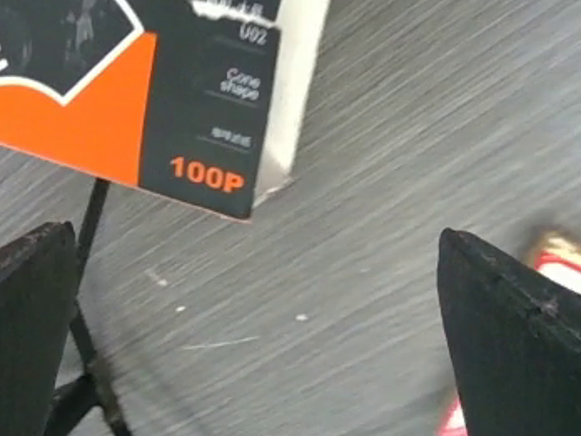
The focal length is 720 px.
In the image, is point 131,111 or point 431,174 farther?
point 431,174

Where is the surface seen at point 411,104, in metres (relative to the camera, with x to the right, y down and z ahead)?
(0.045, -0.042, 0.267)

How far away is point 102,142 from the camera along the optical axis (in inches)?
9.55

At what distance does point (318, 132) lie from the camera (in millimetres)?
280

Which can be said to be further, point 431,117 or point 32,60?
point 431,117

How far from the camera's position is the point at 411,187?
27.8 centimetres

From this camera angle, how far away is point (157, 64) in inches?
8.88

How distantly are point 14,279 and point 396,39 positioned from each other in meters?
0.18

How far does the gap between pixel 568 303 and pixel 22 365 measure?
0.277 feet

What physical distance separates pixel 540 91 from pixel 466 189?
0.147 feet

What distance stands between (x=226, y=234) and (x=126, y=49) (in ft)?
0.34

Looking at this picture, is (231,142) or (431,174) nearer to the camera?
(231,142)

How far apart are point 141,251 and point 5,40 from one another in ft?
0.38

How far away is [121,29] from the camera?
0.23m

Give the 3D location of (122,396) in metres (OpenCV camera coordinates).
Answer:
(-0.082, 0.086, 0.355)

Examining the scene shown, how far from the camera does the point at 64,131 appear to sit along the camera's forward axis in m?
0.24

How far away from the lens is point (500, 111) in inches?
10.21

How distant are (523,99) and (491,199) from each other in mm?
39

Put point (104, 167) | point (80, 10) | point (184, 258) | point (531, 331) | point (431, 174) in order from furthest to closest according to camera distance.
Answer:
point (184, 258)
point (431, 174)
point (104, 167)
point (80, 10)
point (531, 331)

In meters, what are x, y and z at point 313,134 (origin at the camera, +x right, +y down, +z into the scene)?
(0.009, -0.033, 0.281)

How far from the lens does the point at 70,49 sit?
0.23 metres

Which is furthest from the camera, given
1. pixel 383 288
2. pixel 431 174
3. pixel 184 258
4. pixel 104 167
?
pixel 184 258

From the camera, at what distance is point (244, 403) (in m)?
0.34
